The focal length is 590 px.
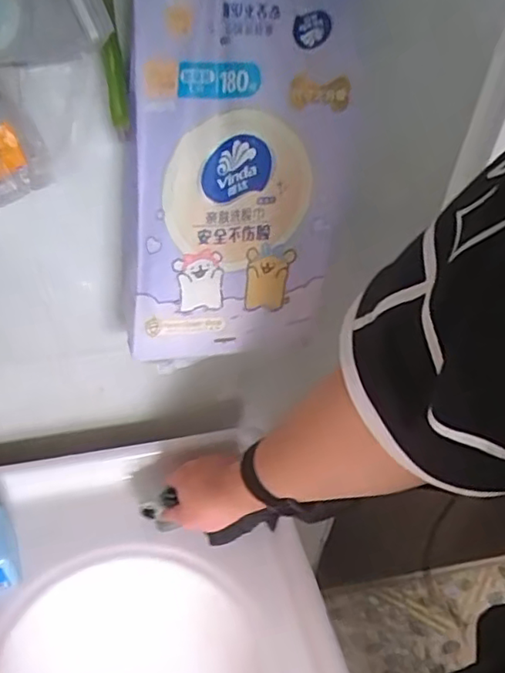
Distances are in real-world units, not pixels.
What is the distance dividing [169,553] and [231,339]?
0.263 m

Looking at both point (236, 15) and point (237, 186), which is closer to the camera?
point (236, 15)

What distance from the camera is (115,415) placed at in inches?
30.83

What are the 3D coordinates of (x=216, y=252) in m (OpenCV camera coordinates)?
(-0.034, -0.072, 0.532)

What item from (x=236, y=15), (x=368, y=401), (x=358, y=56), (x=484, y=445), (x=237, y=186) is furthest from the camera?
(x=358, y=56)

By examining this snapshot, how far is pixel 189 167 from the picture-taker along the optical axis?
493 mm

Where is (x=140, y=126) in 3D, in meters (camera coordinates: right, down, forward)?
(-0.087, -0.159, 0.468)

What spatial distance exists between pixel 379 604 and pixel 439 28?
3.886 feet

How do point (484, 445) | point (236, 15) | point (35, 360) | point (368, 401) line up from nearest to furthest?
point (484, 445), point (368, 401), point (236, 15), point (35, 360)

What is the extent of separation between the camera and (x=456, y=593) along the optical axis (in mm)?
1400

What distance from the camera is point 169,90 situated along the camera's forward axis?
0.463 metres

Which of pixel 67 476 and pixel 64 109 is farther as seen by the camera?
pixel 67 476

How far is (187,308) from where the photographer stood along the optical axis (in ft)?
1.826

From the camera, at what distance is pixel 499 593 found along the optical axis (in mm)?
1428

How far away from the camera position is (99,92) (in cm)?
50.9

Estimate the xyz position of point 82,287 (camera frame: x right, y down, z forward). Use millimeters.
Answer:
(-191, -55, 654)

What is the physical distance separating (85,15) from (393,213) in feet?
1.440

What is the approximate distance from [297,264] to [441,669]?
1103 mm

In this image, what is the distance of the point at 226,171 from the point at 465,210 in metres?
0.218

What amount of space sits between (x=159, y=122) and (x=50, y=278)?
23.9cm

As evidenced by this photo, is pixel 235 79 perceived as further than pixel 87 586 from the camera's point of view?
No

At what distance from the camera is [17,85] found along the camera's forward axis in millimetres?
458

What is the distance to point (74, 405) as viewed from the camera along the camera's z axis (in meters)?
0.746
